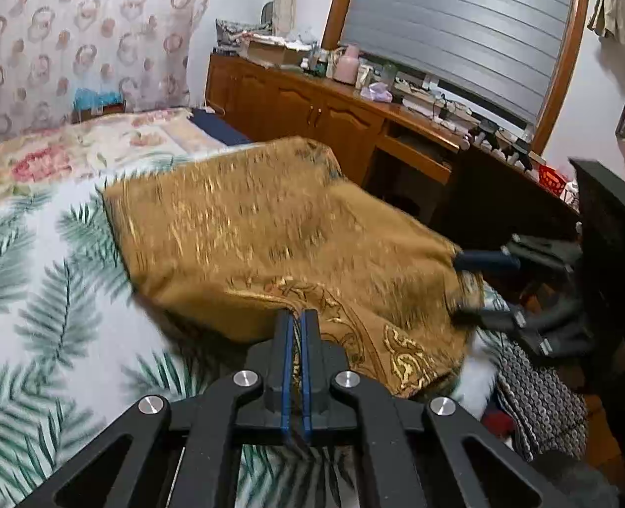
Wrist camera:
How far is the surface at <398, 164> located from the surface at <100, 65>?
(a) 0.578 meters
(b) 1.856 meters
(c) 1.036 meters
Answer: (b) 1.856 meters
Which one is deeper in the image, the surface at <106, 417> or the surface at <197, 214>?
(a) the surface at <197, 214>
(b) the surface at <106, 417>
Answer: (a) the surface at <197, 214>
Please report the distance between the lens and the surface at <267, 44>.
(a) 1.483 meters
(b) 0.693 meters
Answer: (a) 1.483 meters
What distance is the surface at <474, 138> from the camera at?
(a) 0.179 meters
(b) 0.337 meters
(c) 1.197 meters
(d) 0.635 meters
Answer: (c) 1.197 meters
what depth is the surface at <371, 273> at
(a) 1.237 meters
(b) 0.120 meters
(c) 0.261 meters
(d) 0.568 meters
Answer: (c) 0.261 meters
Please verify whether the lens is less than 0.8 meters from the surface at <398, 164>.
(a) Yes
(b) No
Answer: (b) No
